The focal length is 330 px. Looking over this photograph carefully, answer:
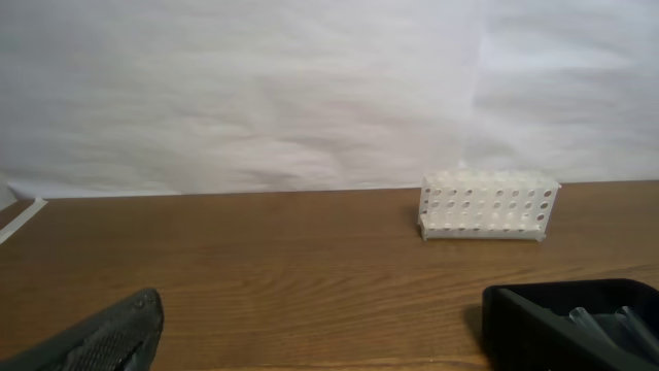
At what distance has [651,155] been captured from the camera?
2.150 ft

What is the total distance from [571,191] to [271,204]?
0.58 meters

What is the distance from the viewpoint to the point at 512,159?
0.65 meters

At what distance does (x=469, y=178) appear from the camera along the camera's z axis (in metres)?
0.48

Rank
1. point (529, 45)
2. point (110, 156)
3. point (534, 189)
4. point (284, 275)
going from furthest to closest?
point (110, 156) > point (529, 45) > point (534, 189) > point (284, 275)

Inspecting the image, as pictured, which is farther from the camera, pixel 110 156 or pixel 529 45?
pixel 110 156

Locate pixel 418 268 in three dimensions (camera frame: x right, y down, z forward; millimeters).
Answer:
(128, 109, 443)

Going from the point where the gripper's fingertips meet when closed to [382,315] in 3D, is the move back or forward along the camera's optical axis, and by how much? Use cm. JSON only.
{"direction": "forward", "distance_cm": 27.4}

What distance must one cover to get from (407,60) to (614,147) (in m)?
0.46

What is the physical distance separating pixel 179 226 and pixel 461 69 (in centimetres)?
55.3

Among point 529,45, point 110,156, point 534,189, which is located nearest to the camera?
point 534,189

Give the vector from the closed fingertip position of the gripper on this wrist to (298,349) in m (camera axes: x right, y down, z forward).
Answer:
(-0.024, 0.128, 0.236)

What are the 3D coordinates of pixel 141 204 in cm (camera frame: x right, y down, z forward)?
(-34.1, 3.5, 62.7)

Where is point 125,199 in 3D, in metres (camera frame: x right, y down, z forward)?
(-0.387, 0.026, 0.651)

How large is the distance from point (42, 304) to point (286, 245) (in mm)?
304

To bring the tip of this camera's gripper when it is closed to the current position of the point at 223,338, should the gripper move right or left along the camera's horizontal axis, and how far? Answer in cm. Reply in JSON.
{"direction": "left", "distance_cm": 10.3}

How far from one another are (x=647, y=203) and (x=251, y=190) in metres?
0.72

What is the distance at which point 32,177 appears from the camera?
64.3cm

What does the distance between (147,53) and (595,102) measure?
80.2 cm

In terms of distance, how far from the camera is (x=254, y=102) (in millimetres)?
590

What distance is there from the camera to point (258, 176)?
0.65m

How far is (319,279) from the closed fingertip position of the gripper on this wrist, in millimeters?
342

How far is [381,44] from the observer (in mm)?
558

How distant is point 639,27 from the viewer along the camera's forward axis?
0.56 m

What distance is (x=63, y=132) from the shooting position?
0.61 metres

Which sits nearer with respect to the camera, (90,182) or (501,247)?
(501,247)

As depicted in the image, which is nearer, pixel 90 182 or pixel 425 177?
pixel 425 177
